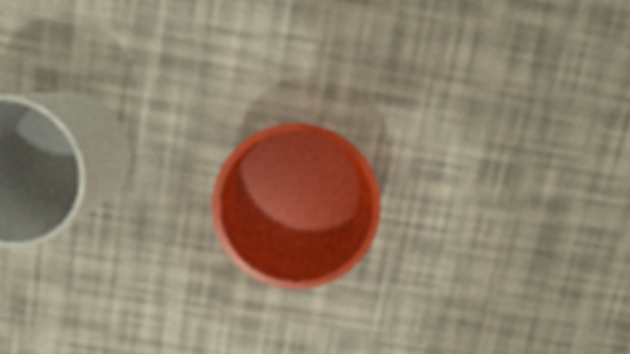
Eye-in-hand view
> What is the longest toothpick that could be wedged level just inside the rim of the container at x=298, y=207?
7.0cm.
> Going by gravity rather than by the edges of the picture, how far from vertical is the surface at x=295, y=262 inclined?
5 deg.
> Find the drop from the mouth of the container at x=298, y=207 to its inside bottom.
4.6cm.
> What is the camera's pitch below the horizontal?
82 deg.
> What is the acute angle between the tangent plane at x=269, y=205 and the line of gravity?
90 deg.
